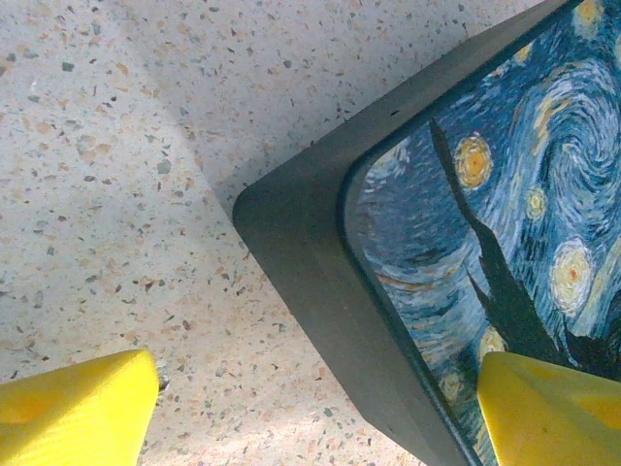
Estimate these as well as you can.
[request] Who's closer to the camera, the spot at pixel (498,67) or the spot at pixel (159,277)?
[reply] It's the spot at pixel (498,67).
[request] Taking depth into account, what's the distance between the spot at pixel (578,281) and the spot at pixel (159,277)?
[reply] My estimate is 0.133 meters.
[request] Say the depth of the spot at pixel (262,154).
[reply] Around 0.142 meters.
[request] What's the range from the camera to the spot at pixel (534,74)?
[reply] I'd estimate 0.099 meters.
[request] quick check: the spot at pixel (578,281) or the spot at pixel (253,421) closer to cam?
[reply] The closer one is the spot at pixel (578,281).
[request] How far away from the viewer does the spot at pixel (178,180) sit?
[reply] The depth is 0.128 meters.
